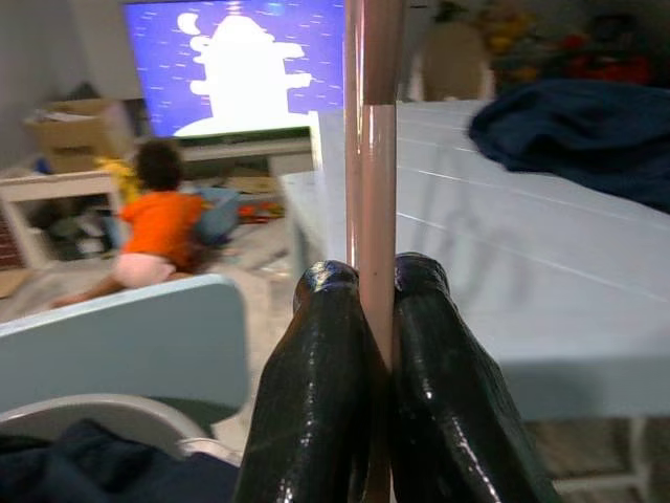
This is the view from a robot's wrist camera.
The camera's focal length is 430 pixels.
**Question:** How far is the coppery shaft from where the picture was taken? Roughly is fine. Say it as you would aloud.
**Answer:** Eight centimetres.

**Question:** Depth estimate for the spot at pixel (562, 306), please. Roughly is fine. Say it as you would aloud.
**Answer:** Twenty-three centimetres.

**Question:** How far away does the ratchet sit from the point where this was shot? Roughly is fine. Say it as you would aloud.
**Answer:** Ratchet not found.

